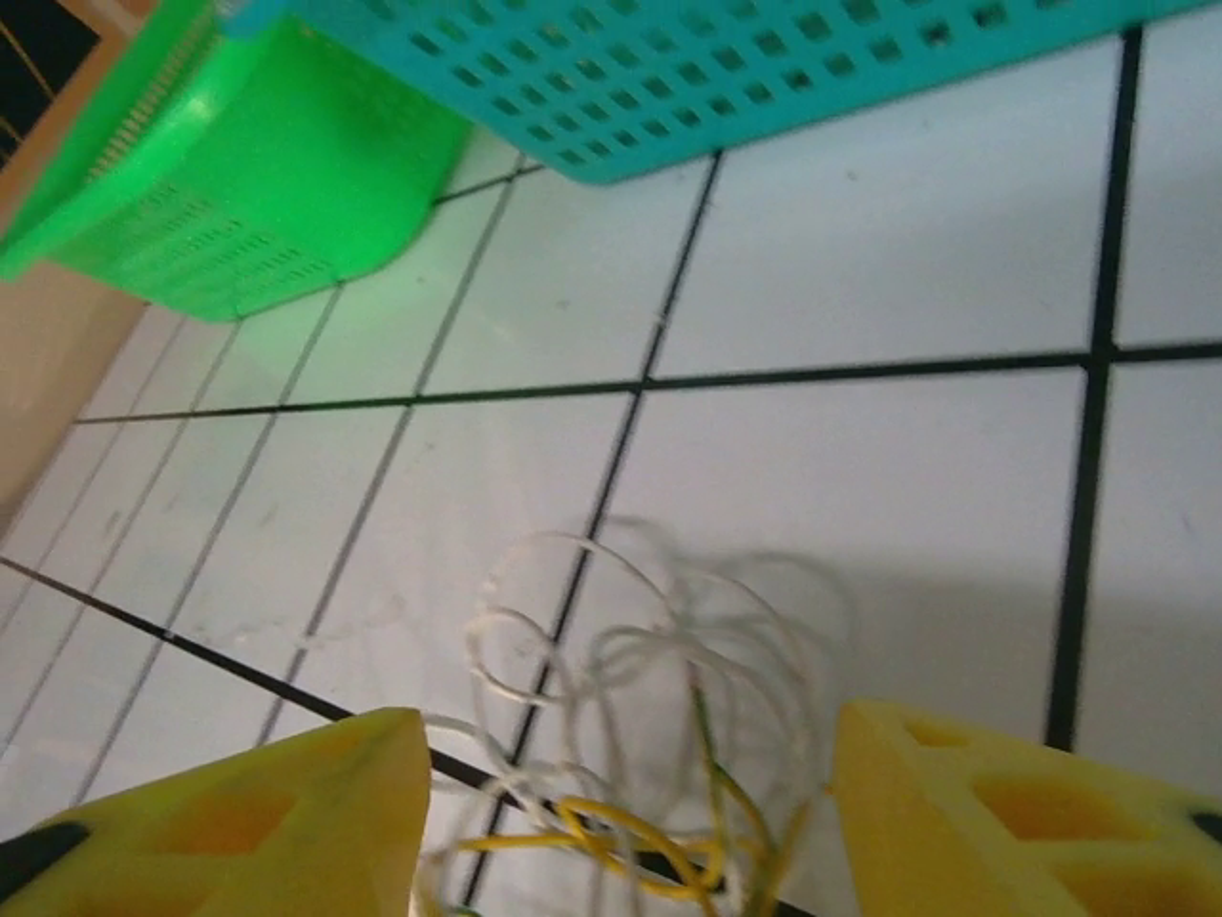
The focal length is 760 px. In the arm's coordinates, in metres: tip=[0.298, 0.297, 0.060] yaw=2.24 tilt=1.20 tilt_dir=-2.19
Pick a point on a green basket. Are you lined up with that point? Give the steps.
Green basket: pixel (231, 176)
Where the gripper would land, going straight down: (771, 805)
Gap right in the image ≈ -0.135 m
Gap up in the image ≈ 0.205 m
Image right, in the arm's axes = (cos(yaw), sin(yaw)) = (cos(2.24), sin(2.24)) = (-0.620, 0.784)
Image up, in the arm's axes = (-sin(yaw), cos(yaw)) = (-0.784, -0.620)
Move = gap right × image right + gap up × image up = -0.135 × (-0.620, 0.784) + 0.205 × (-0.784, -0.620) = (-0.077, -0.233) m
New position = tip + move = (0.298, 0.297) + (-0.077, -0.233) = (0.221, 0.064) m
Length of the move = √((-0.077)² + (-0.233)²) = 0.245 m
Lined up (within 0.02 m)? 0.245 ≥ 0.02, so no
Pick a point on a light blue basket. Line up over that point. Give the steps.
Light blue basket: pixel (613, 90)
Where the gripper would land, going straight down: (771, 805)
Gap right in the image ≈ -0.001 m
Gap up in the image ≈ 0.163 m
Image right, in the arm's axes = (cos(yaw), sin(yaw)) = (cos(2.24), sin(2.24)) = (-0.620, 0.784)
Image up, in the arm's axes = (-sin(yaw), cos(yaw)) = (-0.784, -0.620)
Move = gap right × image right + gap up × image up = -0.001 × (-0.620, 0.784) + 0.163 × (-0.784, -0.620) = (-0.127, -0.102) m
New position = tip + move = (0.298, 0.297) + (-0.127, -0.102) = (0.171, 0.195) m
Length of the move = √((-0.127)² + (-0.102)²) = 0.163 m
Lined up before the move (within 0.02 m)? 0.163 ≥ 0.02, so no
